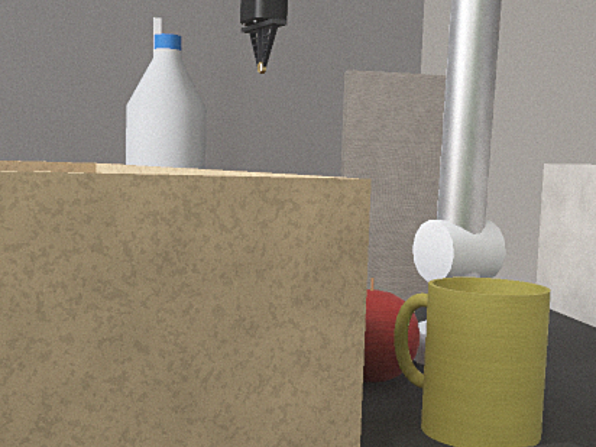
depth from camera for the mug @ 479,360 -> roughly 504mm
Estimate the distance between the camera and the surface at 324,334. -> roughly 420mm
From the camera's point of view, which is nearer: the surface at 272,407 or the surface at 525,314? -> the surface at 272,407
Answer this for the image: the surface at 123,385 closer to the camera than the surface at 515,441? -> yes
I want to know how far the surface at 246,233 is from the surface at 324,334. -> roughly 72mm
